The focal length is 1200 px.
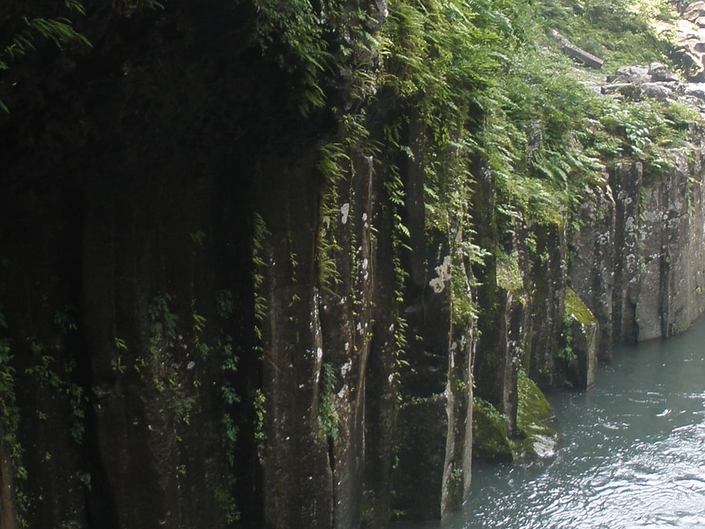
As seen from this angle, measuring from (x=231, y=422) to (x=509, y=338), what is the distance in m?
4.76

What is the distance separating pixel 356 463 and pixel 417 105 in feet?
11.5

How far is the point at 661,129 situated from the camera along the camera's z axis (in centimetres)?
1887

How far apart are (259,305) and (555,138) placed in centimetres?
821

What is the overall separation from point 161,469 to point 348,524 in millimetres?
2320

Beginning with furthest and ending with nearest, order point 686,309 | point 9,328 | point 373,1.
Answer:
point 686,309
point 373,1
point 9,328

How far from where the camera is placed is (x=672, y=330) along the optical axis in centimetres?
1893

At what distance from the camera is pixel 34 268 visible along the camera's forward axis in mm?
9178

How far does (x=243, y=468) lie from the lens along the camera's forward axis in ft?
34.7

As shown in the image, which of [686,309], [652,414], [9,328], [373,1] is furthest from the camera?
[686,309]

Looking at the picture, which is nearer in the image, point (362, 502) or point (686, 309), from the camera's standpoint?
point (362, 502)

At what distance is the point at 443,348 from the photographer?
12.4 metres

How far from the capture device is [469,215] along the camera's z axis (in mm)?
13684

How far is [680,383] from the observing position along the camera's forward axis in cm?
1731

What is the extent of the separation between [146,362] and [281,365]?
129cm

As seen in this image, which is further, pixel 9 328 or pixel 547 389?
pixel 547 389

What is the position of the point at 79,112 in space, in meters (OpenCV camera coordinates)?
(-1.94, -1.08, 8.46)

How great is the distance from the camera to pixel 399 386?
40.2 ft

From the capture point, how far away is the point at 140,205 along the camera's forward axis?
31.6ft

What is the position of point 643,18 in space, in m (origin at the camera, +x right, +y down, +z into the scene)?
(5.92, -5.02, 24.70)

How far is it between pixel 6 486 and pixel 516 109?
31.2 feet

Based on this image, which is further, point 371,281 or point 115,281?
point 371,281

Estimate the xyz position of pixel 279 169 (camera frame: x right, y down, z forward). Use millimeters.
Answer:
(-627, -820, 10282)
